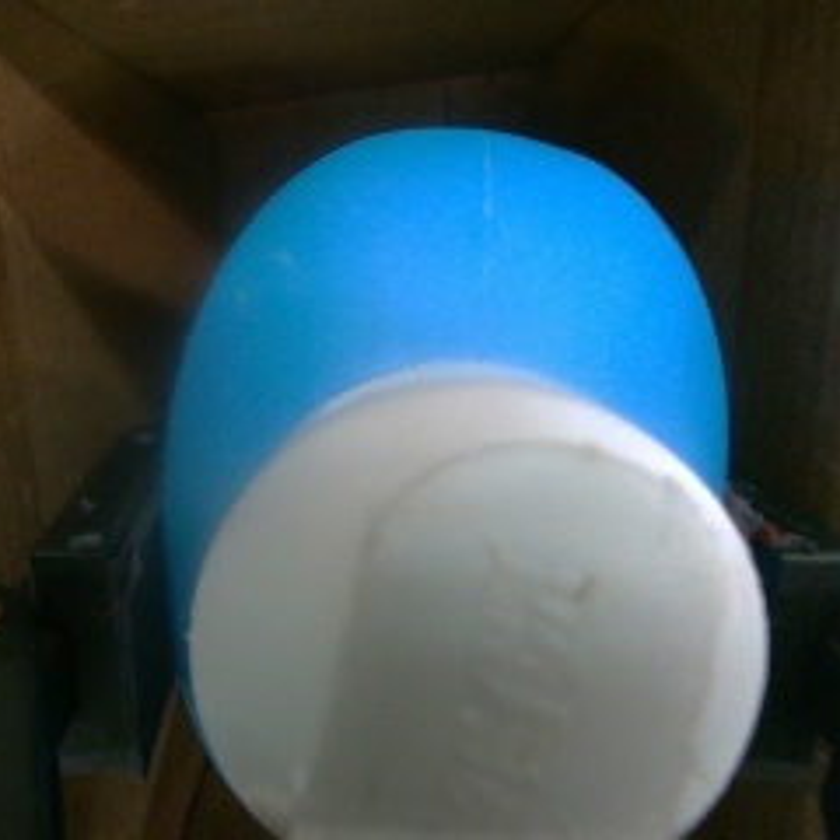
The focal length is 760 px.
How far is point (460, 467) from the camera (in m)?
0.056
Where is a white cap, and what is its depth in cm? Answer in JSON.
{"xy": [481, 624], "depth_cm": 5.8}
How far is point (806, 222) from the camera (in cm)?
8.4
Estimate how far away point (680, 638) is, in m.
0.058
